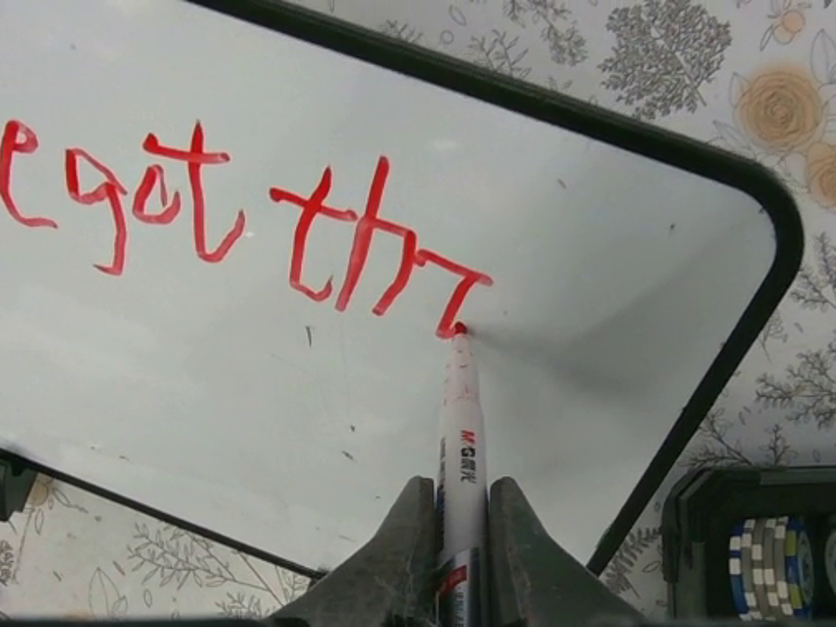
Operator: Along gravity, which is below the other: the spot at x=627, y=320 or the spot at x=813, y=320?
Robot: spot at x=813, y=320
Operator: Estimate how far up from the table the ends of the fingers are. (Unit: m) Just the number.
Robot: 0.173
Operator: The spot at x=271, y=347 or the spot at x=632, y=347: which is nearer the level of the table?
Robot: spot at x=271, y=347
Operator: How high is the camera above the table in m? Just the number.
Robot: 0.323
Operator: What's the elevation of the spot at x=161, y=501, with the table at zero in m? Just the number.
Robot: 0.035
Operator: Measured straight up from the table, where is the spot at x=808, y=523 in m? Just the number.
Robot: 0.043
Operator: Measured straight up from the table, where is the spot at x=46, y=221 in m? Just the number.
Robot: 0.121
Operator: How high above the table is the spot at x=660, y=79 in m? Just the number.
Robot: 0.000
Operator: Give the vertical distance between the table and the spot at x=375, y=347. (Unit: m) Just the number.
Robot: 0.123
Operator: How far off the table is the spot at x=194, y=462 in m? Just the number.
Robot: 0.060
